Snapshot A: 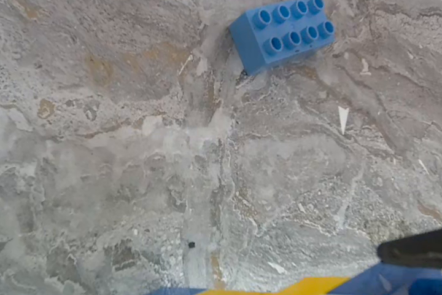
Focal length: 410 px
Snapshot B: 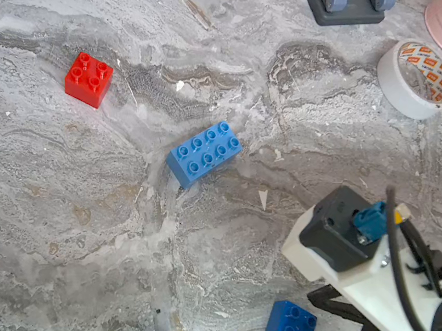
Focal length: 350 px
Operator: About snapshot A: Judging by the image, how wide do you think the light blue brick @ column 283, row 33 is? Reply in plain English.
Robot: The light blue brick @ column 283, row 33 measures 3.2 centimeters across.
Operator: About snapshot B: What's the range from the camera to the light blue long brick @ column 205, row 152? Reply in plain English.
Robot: Relative to the camera, the light blue long brick @ column 205, row 152 sits at a depth of 30.7 centimeters.
